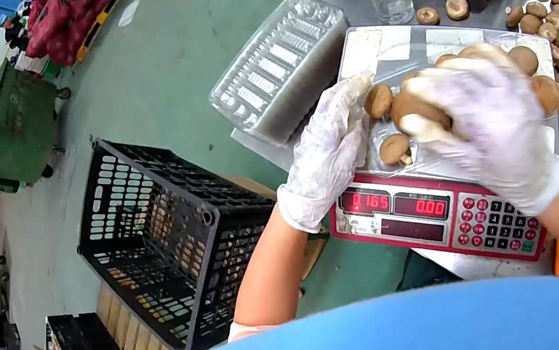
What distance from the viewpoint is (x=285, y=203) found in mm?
344

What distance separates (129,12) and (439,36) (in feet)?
10.106

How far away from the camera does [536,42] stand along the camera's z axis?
29.5 cm

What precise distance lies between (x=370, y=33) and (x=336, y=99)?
166 mm

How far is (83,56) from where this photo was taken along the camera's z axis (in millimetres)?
2806

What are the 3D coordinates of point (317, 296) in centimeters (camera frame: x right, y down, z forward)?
(15.0, 50.5, 127.3)

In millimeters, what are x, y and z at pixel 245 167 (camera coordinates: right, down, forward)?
(-162, -38, 1512)

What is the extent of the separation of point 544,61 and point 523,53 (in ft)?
0.185

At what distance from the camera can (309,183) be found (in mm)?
327

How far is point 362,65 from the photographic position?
16.07 inches

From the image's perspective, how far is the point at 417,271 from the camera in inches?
19.55

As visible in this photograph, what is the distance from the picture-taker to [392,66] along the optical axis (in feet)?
1.279

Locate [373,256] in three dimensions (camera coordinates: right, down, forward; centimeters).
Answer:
(36.8, 32.2, 119.9)

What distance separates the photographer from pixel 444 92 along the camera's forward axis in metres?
0.216

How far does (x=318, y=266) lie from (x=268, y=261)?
96.2cm

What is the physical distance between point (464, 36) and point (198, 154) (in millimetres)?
1501

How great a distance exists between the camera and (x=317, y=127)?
327 mm
